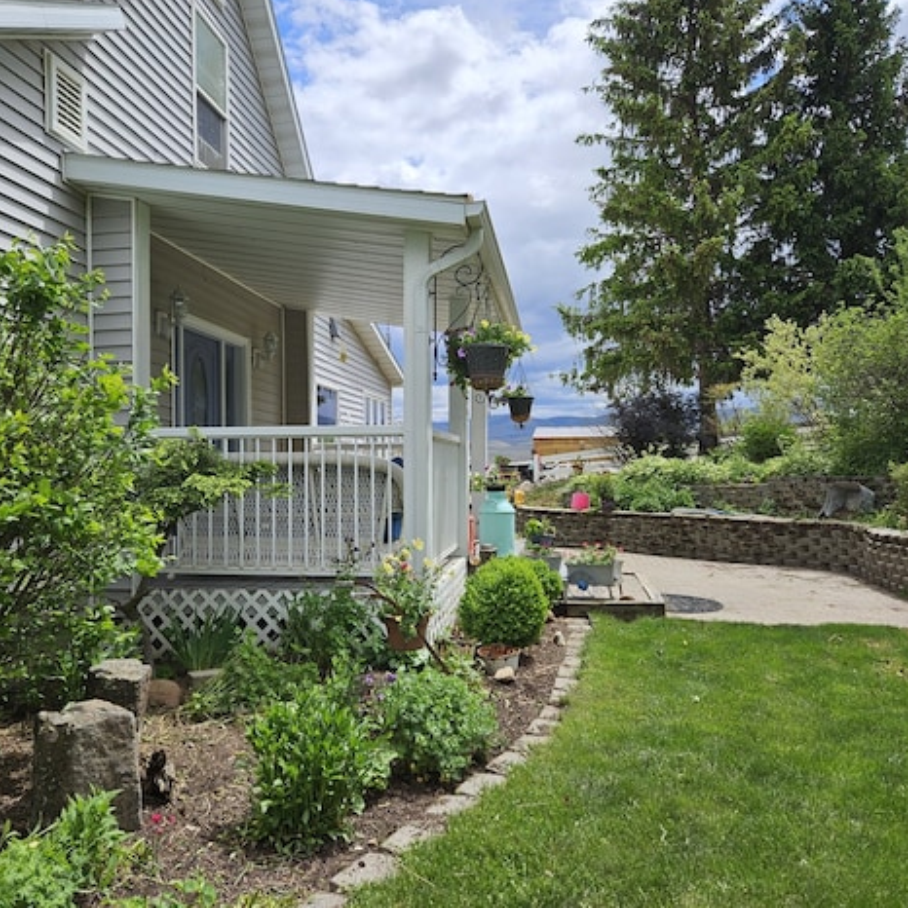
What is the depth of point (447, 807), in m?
3.197
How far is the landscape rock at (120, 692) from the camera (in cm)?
337.5
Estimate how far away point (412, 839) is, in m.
2.926
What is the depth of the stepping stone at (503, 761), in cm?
363.7
